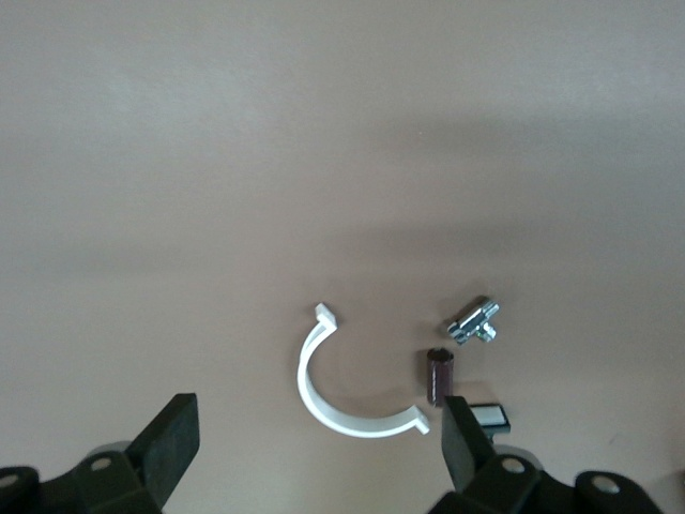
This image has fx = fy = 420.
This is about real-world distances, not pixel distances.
the spot at pixel (248, 57) / the spot at pixel (209, 408) distance - 39 cm
distance camera to the spot at pixel (412, 199) - 42 cm
viewer distance to the spot at pixel (277, 246) - 43 cm
